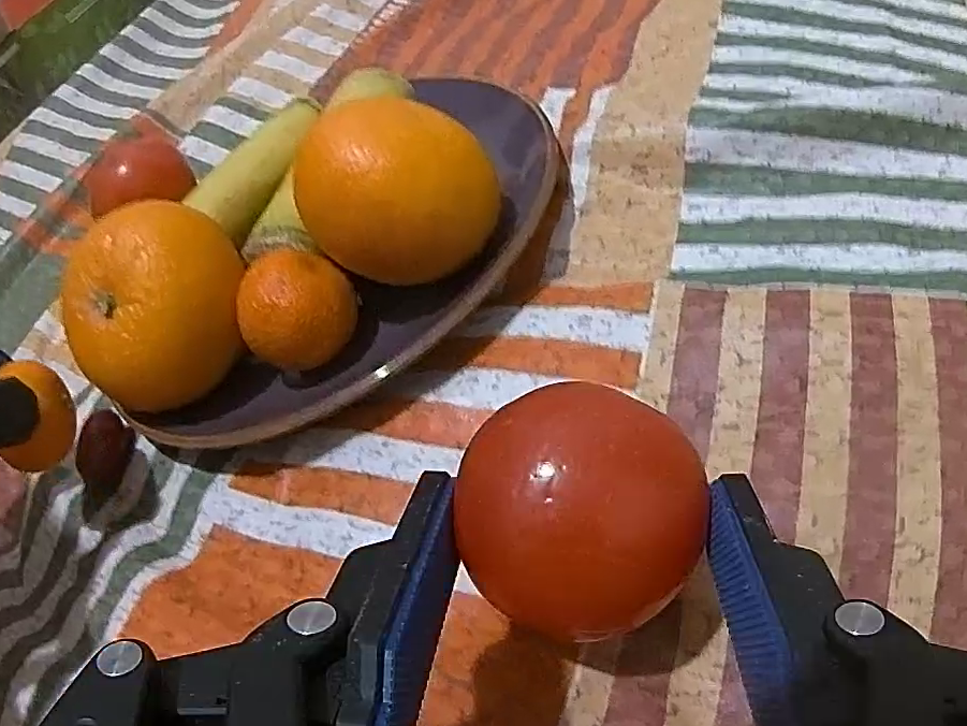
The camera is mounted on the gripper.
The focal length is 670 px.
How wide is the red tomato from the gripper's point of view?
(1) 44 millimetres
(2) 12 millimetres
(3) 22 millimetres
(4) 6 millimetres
1
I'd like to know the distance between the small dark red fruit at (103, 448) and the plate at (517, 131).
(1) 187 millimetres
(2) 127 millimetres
1
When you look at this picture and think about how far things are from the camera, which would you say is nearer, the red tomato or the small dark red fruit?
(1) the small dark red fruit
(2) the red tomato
2
